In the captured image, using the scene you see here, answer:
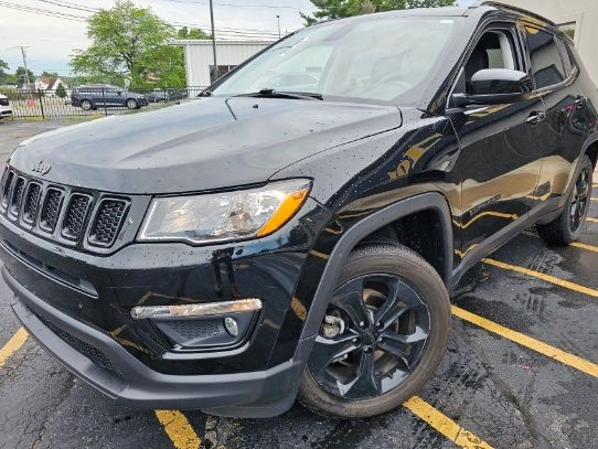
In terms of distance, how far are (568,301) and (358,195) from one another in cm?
245

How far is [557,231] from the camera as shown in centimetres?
441

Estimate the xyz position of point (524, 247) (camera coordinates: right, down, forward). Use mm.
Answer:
(2133, 219, 4659)

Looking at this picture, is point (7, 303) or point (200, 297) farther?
point (7, 303)

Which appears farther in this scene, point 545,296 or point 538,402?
point 545,296

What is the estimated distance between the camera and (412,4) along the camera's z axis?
60912 millimetres

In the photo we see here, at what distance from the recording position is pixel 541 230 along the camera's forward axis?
4588 millimetres

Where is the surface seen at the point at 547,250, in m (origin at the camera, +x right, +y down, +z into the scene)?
(2.30, 0.24, 4.55)

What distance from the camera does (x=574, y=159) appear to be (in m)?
3.94

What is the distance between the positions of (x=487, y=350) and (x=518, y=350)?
180 millimetres

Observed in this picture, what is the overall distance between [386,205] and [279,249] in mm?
571

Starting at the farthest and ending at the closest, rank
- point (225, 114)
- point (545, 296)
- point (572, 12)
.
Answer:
1. point (572, 12)
2. point (545, 296)
3. point (225, 114)

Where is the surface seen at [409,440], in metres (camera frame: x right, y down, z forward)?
(0.49, 0.95, 2.18)

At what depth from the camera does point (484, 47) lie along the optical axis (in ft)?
9.65

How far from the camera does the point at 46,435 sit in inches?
89.4

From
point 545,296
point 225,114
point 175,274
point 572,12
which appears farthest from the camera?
point 572,12

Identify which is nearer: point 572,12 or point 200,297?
point 200,297

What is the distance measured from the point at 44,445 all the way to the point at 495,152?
8.70 ft

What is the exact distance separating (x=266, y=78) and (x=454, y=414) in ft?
7.29

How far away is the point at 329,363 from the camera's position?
6.74 feet

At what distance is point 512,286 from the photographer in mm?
3784

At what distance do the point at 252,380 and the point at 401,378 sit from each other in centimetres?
85

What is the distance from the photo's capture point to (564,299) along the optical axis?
3.55m
